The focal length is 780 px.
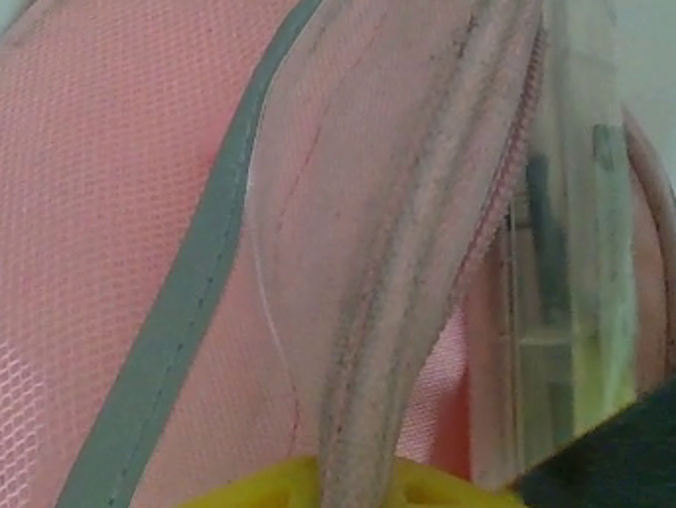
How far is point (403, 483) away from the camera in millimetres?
84

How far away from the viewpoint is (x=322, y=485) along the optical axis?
0.082m

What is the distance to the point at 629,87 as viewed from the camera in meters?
0.353

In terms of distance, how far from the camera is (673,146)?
0.349m

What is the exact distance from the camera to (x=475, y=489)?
8.3cm
